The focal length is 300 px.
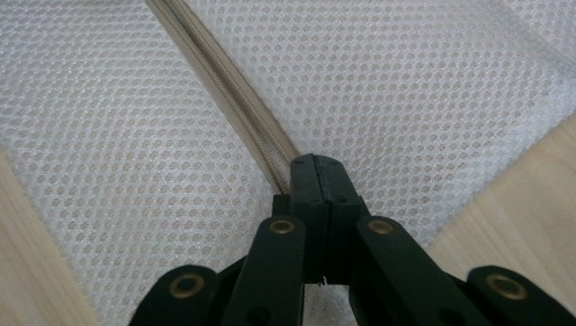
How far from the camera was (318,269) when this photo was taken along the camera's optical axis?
0.245 feet

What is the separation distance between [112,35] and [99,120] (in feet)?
0.104

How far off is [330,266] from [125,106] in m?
0.097

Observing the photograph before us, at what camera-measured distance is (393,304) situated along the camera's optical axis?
0.051m

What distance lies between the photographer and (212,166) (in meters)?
0.094

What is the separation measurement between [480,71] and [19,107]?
180 mm

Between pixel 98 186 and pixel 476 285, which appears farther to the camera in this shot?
pixel 98 186

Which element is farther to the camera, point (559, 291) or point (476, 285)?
point (559, 291)

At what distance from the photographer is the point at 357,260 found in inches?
2.64

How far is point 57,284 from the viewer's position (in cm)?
10.5

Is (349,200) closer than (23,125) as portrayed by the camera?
Yes

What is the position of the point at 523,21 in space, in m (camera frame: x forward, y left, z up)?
(0.129, -0.104, 0.062)

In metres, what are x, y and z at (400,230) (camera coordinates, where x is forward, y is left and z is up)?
(0.067, -0.025, -0.015)

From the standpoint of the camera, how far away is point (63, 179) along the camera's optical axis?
0.354 feet

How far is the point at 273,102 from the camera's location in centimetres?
9.9

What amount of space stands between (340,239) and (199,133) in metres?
0.056

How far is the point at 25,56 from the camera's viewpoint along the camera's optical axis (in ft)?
0.376
